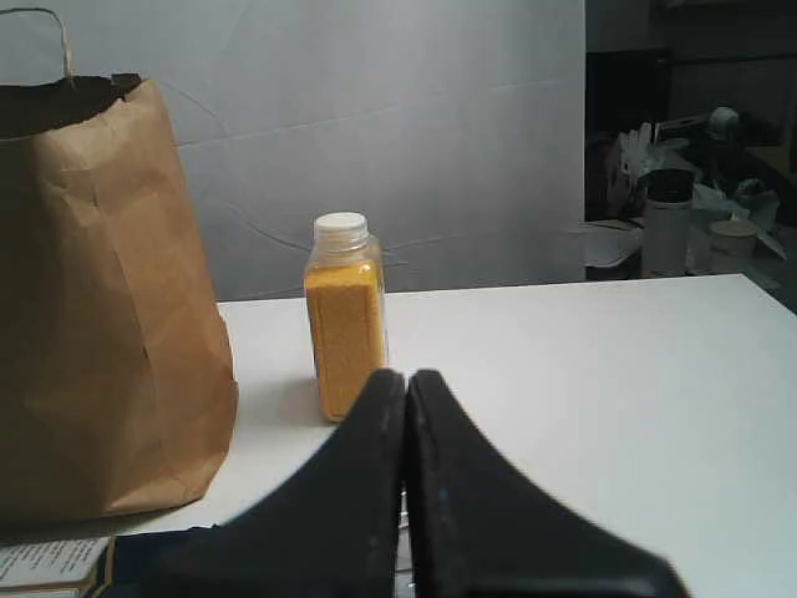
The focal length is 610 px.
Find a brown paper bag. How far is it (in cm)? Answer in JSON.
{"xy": [120, 391], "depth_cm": 36.4}
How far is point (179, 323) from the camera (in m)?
0.401
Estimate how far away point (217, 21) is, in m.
0.821
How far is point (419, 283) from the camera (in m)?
0.981
